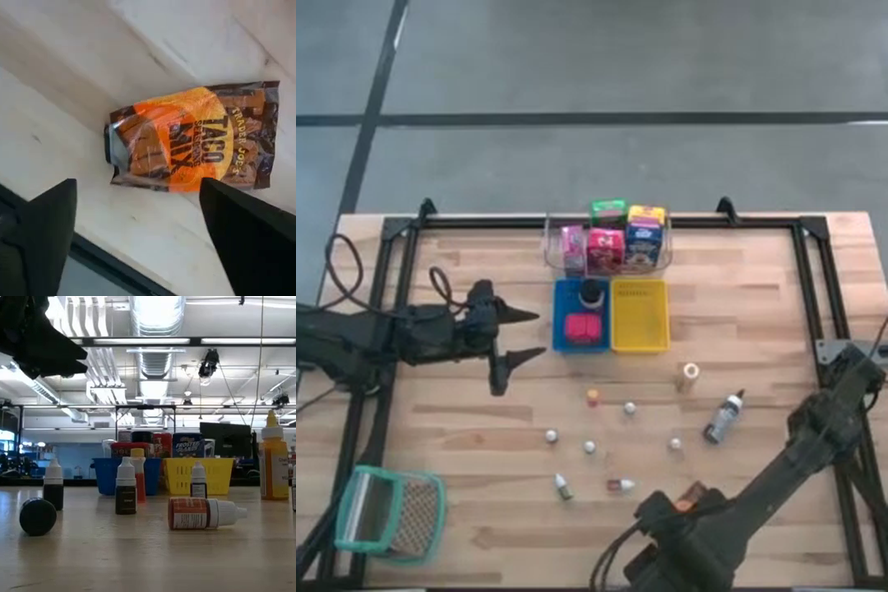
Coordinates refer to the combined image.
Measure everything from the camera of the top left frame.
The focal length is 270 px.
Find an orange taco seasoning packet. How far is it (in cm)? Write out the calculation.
Location: (194, 139)
Endpoints: (190, 90), (195, 191)
Span in the image = √((195 - 190)² + (191 - 90)²) = 101 px
Actual span ≈ 7.3 cm
Distance = focal length · actual span / span in the image = 270 · 7.3 / 101 = 19.5 cm
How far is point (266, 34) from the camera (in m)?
0.18
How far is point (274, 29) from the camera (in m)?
0.18
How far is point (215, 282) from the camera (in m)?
0.23
